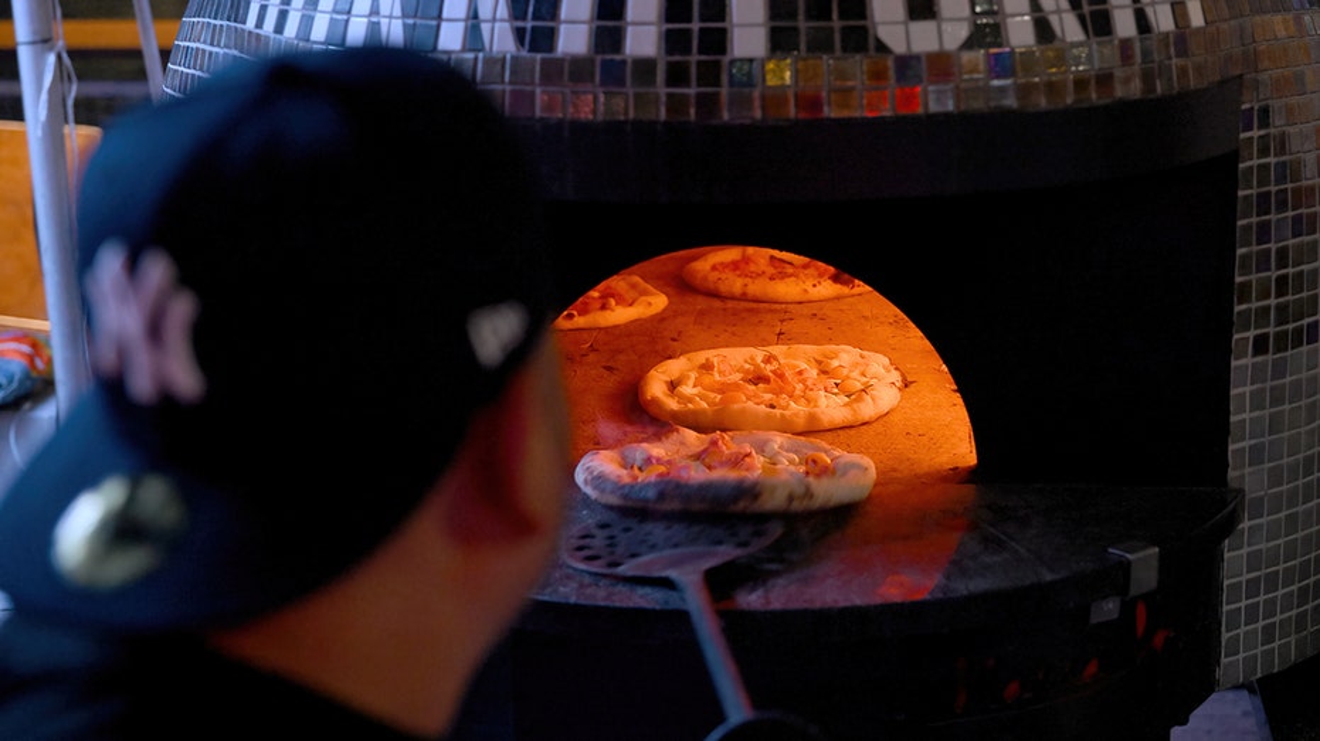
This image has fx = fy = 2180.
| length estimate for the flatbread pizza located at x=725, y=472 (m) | 0.29 |
